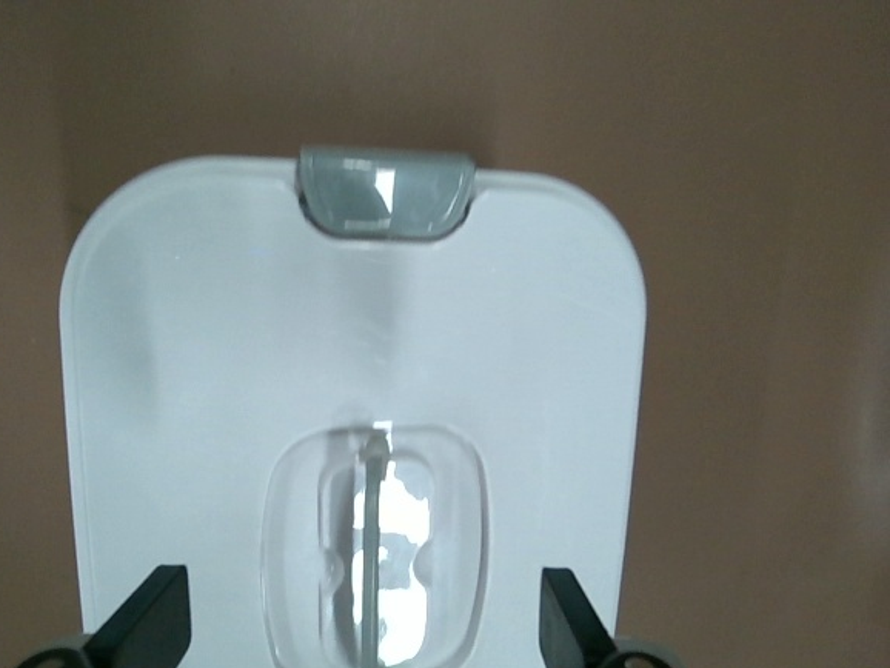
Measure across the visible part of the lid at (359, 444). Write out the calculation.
Physical size ≈ 23.1 cm
Edges: (70, 444), (632, 444)
Size in the image = 632 - 70 = 562 px
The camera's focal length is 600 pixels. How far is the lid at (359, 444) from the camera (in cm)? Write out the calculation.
Distance from the camera = focal length * physical size / size in the image = 600 * 23.1 / 562 = 24.7 cm
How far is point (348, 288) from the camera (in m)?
0.227
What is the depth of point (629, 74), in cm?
38.9
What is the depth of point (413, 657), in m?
0.271
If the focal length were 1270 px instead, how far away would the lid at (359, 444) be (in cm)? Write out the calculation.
Distance from the camera = focal length * physical size / size in the image = 1270 * 23.1 / 562 = 52.2 cm
